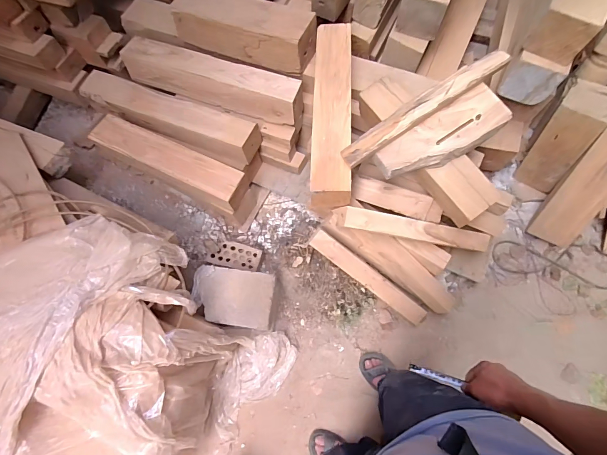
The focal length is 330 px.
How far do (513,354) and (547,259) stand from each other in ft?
1.392

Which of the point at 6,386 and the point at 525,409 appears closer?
the point at 525,409

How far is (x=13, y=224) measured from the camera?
3.430 feet

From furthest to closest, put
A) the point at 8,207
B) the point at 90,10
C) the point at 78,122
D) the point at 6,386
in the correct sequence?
the point at 78,122 → the point at 90,10 → the point at 8,207 → the point at 6,386

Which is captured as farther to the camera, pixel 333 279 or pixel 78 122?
pixel 78 122

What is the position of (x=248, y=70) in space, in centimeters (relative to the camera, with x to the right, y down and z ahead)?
(-20.9, -59.7, 126.4)

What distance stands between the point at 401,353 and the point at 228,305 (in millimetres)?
685

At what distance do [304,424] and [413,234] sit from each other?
79.5cm

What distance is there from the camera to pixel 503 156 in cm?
126.2

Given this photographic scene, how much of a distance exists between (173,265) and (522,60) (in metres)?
1.257

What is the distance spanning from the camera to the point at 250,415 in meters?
1.238

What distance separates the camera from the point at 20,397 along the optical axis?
0.817m

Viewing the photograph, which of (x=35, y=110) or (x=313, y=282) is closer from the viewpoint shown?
(x=313, y=282)

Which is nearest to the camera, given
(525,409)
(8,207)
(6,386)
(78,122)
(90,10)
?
(525,409)

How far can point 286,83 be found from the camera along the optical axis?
3.963ft

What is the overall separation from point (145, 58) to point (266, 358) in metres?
1.299

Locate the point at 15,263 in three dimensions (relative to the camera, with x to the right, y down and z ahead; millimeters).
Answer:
(-823, 104, 954)

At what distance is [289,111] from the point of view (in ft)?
4.025

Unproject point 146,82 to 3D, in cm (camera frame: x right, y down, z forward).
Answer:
(-65.9, -61.2, 140.4)

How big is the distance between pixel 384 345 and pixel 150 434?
0.837 m

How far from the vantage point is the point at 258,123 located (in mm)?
1321

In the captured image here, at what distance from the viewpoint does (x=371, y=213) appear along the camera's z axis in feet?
3.546

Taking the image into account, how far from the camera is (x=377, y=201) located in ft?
3.755
